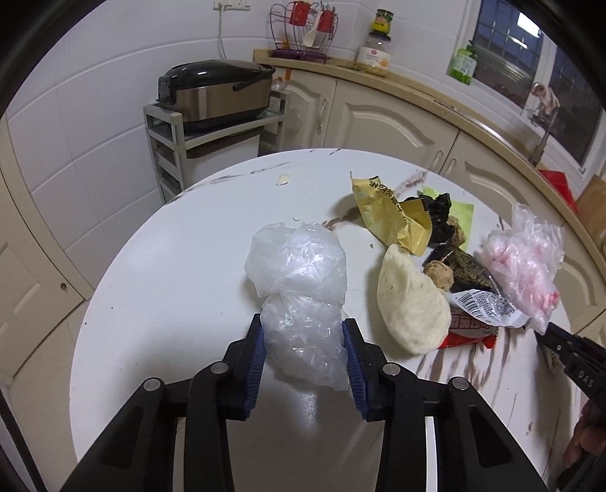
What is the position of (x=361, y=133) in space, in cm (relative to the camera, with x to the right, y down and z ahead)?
(19.5, -45.6, 72.7)

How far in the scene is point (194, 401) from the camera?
6.2cm

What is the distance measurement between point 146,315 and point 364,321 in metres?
0.181

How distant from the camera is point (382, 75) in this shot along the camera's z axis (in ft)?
2.841

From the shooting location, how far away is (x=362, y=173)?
13.39 inches

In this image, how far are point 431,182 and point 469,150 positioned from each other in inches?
13.62

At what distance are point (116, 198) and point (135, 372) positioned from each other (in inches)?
35.63

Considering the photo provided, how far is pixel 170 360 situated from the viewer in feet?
0.493

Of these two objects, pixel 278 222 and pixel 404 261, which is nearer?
pixel 404 261

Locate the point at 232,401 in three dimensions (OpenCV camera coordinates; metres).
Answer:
(-0.023, 0.044, 0.069)

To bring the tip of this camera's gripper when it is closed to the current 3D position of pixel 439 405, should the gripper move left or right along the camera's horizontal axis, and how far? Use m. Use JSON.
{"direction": "right", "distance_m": 0.046}

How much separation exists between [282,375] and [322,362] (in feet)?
0.199

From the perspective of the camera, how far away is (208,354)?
0.160m

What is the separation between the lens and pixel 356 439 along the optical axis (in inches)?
5.43

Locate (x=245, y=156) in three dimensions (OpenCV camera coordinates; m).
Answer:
(-0.213, -0.403, 0.805)

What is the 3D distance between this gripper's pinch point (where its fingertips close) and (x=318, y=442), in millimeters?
83

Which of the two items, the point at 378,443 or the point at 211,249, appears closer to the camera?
the point at 378,443

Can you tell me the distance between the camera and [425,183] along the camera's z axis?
0.363 m

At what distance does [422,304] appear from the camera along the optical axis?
17.5 centimetres

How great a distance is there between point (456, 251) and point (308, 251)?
7.13 inches

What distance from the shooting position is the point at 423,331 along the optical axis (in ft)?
0.555

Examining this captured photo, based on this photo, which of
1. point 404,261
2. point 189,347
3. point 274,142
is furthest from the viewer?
point 274,142

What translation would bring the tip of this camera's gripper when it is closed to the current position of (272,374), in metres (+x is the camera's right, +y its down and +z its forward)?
(-0.021, 0.040, 0.028)

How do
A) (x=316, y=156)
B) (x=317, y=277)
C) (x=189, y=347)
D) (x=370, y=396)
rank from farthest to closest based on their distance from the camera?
(x=316, y=156)
(x=189, y=347)
(x=317, y=277)
(x=370, y=396)

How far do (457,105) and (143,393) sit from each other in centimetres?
135.3

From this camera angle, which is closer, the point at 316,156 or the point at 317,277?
the point at 317,277

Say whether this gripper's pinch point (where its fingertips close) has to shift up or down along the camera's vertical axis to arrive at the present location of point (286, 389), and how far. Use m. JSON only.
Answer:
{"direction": "down", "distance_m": 0.049}
